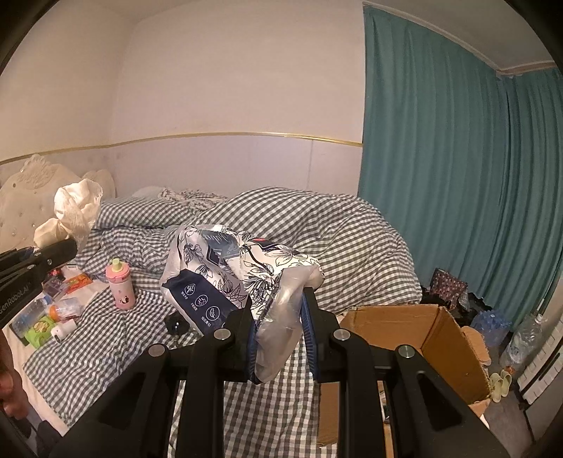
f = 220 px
Measured from the camera, the cardboard box at column 454, row 338 is 12.2 in away.
Measured from the camera, the closer of the point at column 152, row 144 and the point at column 323, row 322 is the point at column 323, row 322.
The photo places the point at column 237, row 243 at a depth of 5.2 in.
From the camera, the point at column 346, row 216 is more distant than the point at column 236, row 329 by 23.0 in.
